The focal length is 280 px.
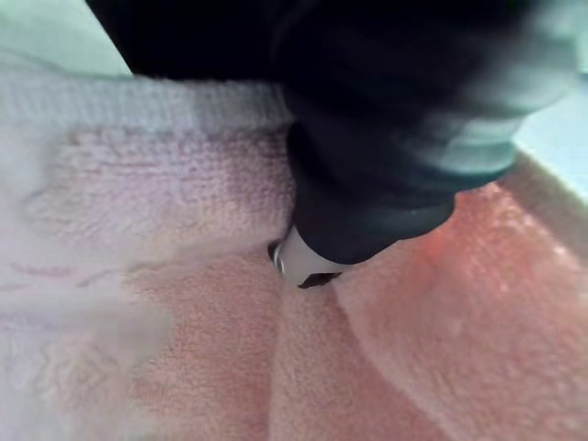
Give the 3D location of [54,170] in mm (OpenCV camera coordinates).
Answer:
(-83, -19, 94)

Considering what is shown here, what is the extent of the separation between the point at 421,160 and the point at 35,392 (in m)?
0.180

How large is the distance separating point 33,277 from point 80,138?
84 millimetres

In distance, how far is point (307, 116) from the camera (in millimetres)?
74

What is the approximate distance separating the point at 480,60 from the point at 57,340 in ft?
0.608

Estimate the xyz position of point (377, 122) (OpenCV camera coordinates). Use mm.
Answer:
(18, -25, 65)

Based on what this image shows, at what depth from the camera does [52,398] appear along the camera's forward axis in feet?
0.398

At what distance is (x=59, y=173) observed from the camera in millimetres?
94

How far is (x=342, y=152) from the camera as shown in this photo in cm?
7.4

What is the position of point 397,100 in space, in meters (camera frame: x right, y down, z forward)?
(0.021, -0.027, 0.060)

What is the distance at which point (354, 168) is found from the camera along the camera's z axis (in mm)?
74

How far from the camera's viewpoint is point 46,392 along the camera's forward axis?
0.122 metres

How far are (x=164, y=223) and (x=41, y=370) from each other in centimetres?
9.6

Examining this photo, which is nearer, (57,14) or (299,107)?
(299,107)

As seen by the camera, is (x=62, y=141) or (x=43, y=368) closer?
(x=62, y=141)

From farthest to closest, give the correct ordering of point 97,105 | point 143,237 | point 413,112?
1. point 143,237
2. point 97,105
3. point 413,112

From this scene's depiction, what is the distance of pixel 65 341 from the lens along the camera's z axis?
0.427 feet

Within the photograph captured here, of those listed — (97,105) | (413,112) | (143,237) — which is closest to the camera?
(413,112)

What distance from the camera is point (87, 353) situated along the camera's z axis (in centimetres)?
12.7

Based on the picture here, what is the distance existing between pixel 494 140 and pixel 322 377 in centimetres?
9.8

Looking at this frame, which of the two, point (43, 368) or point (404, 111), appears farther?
point (43, 368)

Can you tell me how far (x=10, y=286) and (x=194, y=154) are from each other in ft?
0.377

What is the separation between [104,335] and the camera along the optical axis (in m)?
0.128
